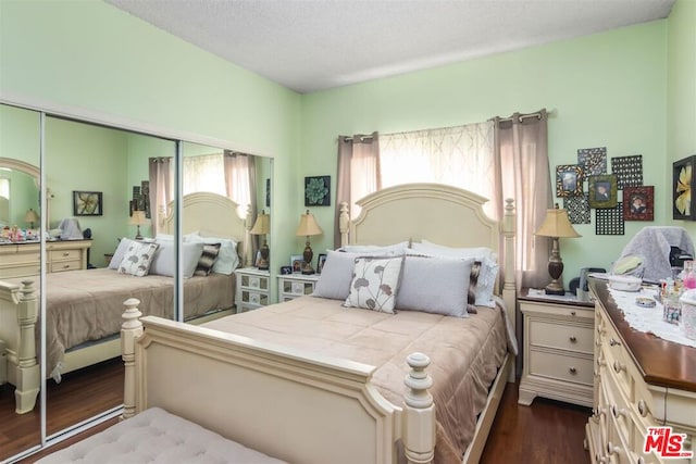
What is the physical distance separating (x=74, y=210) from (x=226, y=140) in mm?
1336

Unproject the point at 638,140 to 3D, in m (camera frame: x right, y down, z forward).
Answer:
(2.07, -0.65, 2.62)

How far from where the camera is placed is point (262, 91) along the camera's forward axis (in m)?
3.62

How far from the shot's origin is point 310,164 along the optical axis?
4.05 m

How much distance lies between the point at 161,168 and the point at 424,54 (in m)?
2.29

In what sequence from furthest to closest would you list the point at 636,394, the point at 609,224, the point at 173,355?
1. the point at 609,224
2. the point at 173,355
3. the point at 636,394

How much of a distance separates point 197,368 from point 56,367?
4.17 feet

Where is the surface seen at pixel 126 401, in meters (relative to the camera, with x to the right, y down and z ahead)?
(-1.07, 0.82, 1.78)

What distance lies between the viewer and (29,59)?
6.62 ft

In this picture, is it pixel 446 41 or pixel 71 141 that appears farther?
pixel 446 41

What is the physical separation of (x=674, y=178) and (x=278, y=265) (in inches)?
128

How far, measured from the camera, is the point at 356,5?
7.77ft

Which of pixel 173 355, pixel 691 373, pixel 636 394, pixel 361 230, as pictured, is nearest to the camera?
pixel 691 373

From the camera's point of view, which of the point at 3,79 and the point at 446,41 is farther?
the point at 446,41

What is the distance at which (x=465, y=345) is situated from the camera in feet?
6.23

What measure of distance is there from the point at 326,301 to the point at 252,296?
42.5 inches

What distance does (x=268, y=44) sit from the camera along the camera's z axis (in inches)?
114

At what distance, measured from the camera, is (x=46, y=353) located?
6.97ft

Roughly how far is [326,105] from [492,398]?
3091 millimetres

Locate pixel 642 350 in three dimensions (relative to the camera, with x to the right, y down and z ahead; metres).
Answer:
(0.84, 0.34, 1.05)

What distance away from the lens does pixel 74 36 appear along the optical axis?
2.19 metres

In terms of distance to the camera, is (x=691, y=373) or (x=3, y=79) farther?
(x=3, y=79)

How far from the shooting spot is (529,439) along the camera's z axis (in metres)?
2.20
